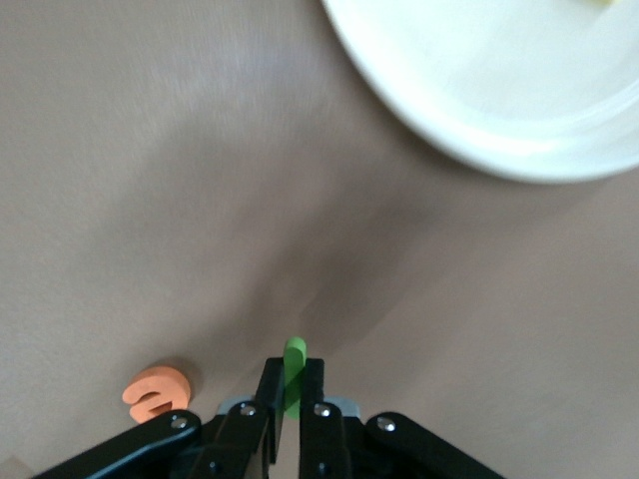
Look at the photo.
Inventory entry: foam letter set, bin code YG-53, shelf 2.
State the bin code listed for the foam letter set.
The bin code for the foam letter set is YG-53.
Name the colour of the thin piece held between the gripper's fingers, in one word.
Green
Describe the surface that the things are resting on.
A plain greyish-beige surface
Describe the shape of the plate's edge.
Smoothly curved, like a circle
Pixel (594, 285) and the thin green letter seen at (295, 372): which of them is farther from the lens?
pixel (594, 285)
